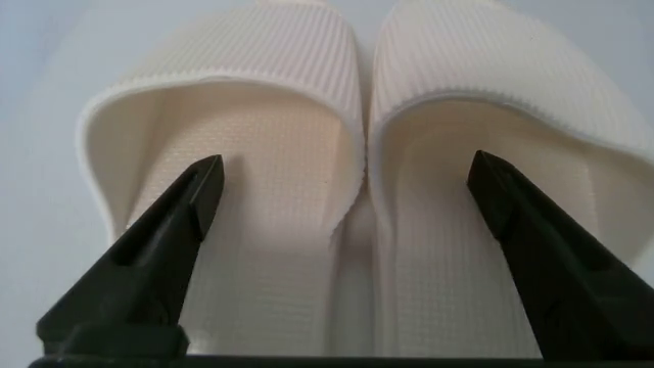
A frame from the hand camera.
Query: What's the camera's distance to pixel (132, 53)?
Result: 28.3 cm
